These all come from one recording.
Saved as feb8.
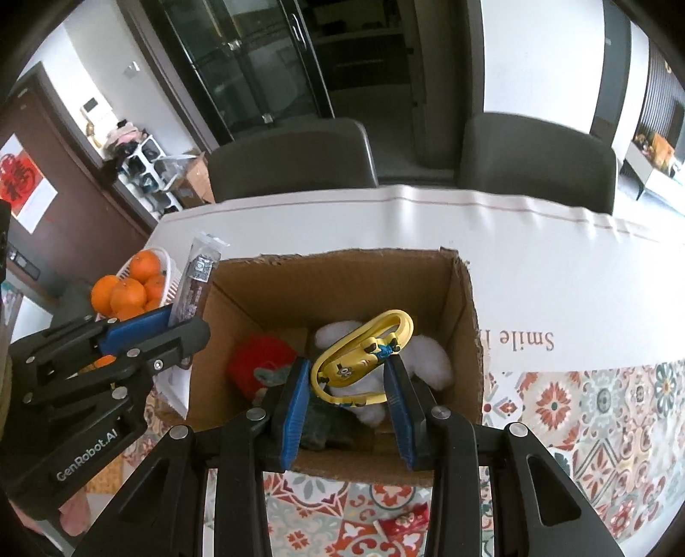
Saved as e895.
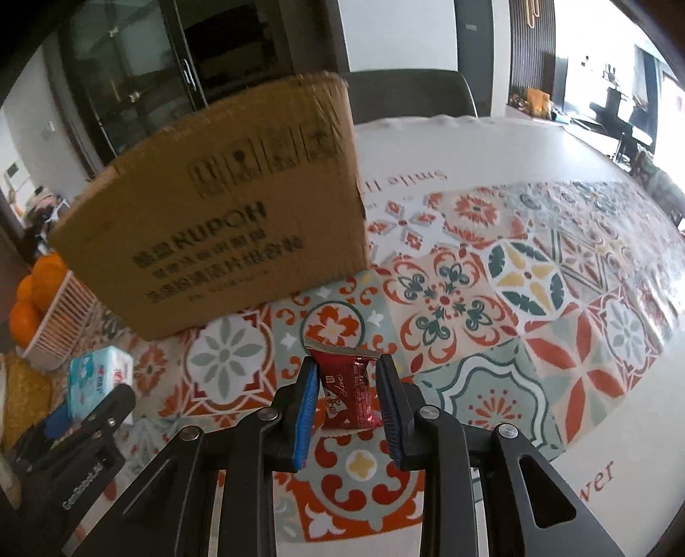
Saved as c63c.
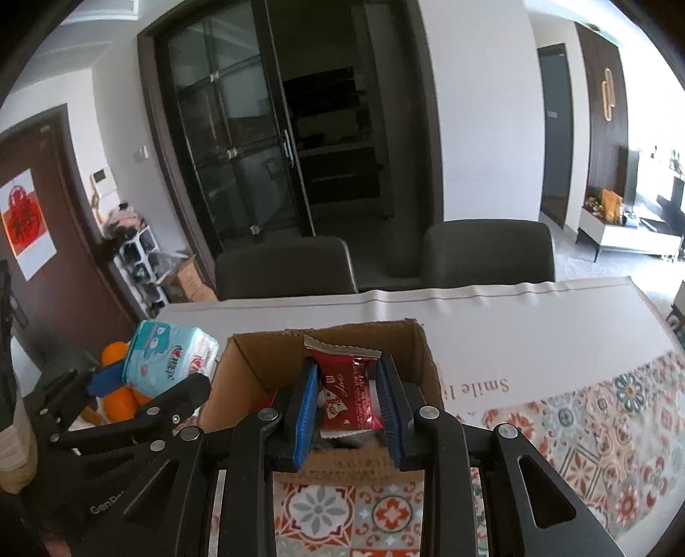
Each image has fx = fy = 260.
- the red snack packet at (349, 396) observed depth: 11.1cm
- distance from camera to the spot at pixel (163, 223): 141.7cm
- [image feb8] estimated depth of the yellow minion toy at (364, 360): 11.3cm
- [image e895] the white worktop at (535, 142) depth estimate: 37.6cm
